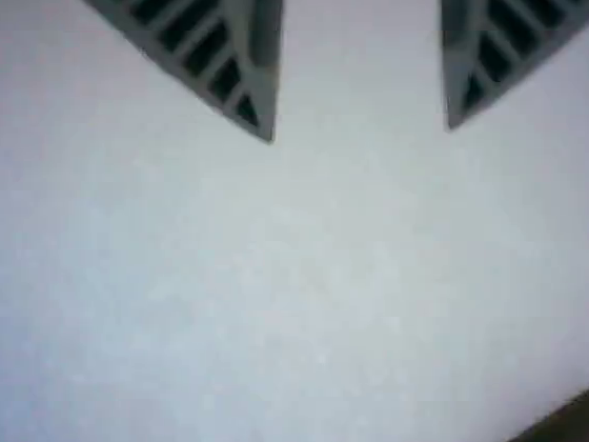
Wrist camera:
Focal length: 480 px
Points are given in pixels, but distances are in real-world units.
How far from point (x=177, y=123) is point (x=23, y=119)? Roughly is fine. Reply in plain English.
Around 52 millimeters, point to point.
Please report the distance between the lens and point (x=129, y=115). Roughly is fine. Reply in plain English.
Roughly 162 millimeters from the viewpoint.
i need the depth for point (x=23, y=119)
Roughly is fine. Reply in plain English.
160 millimeters.
